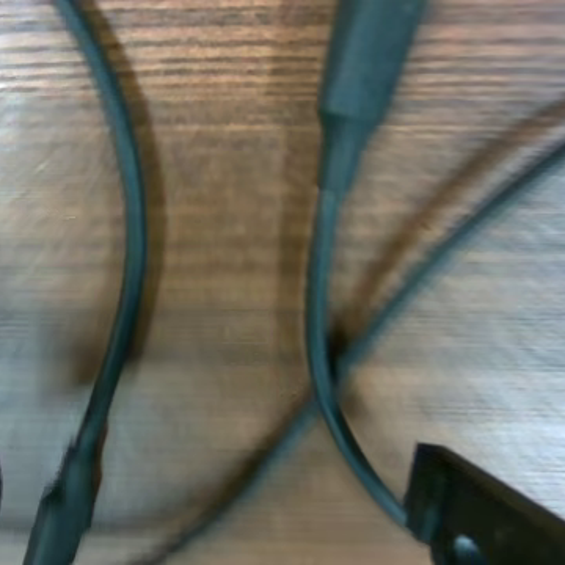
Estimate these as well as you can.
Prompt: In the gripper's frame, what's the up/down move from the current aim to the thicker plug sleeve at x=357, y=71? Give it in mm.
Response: 68 mm up

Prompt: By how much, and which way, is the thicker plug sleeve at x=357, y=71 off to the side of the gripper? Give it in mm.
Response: 25 mm to the right

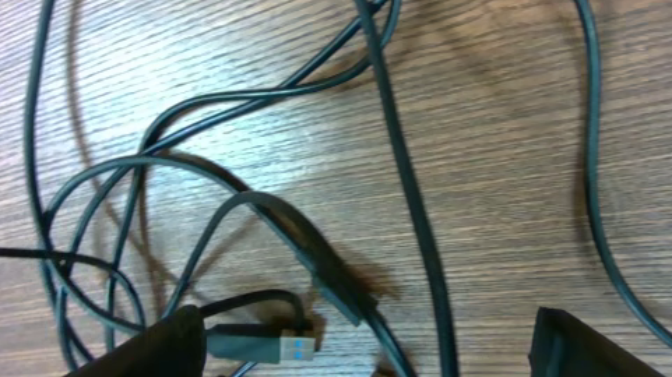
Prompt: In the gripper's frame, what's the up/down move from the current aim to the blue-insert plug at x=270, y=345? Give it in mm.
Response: 60 mm down

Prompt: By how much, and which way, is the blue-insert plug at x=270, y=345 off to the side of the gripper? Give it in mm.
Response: 39 mm to the left

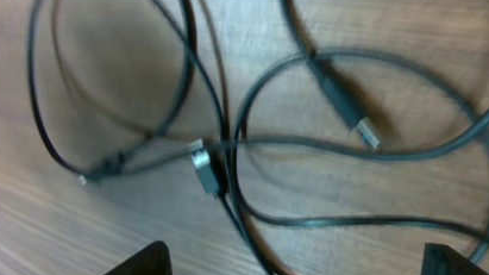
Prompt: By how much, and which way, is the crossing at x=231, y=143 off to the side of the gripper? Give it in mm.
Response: 40 mm to the left

